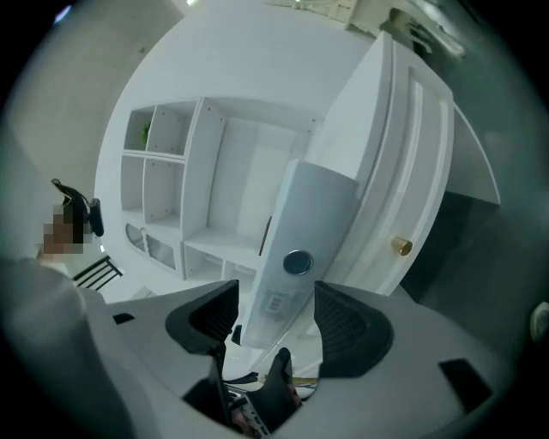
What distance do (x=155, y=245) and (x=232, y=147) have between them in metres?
0.748

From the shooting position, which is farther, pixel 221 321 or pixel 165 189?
pixel 165 189

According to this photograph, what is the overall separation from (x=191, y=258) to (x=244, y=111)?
0.843 meters

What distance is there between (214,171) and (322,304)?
823mm

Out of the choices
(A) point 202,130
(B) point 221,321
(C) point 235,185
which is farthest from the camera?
(C) point 235,185

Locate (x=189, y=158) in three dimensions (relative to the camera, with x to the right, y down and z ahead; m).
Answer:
(-0.370, -0.263, 0.468)

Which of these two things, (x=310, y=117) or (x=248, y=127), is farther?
(x=248, y=127)

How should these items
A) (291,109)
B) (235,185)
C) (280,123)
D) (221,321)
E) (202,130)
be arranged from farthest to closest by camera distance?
(235,185) > (280,123) > (202,130) > (291,109) > (221,321)

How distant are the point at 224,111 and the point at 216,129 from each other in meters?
0.101

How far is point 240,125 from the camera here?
24.46 inches

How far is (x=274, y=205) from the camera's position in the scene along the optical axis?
0.738 metres

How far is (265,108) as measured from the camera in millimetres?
435

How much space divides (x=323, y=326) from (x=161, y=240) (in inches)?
33.37

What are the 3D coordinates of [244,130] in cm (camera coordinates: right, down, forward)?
(-17.4, -49.3, 63.0)

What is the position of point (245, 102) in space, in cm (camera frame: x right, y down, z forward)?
(-11.7, -46.3, 40.5)

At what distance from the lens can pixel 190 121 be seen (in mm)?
613

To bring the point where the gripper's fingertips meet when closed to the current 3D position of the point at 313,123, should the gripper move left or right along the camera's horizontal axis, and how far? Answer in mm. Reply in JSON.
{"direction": "right", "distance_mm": 166}

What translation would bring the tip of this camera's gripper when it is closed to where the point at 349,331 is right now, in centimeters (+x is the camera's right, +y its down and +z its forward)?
(4.4, 0.3, -5.9)

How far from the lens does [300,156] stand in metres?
0.640

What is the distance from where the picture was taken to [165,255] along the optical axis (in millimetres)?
625

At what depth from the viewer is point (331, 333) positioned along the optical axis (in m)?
0.062

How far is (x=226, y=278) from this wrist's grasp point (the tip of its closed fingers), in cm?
68.2

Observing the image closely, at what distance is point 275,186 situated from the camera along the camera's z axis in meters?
0.707

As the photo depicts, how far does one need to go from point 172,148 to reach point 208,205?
43.9 centimetres

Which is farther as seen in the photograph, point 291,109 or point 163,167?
point 163,167

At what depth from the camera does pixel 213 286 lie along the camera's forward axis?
73 mm

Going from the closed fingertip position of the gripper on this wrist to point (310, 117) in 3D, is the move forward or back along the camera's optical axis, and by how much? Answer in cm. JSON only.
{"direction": "forward", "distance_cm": 30.6}
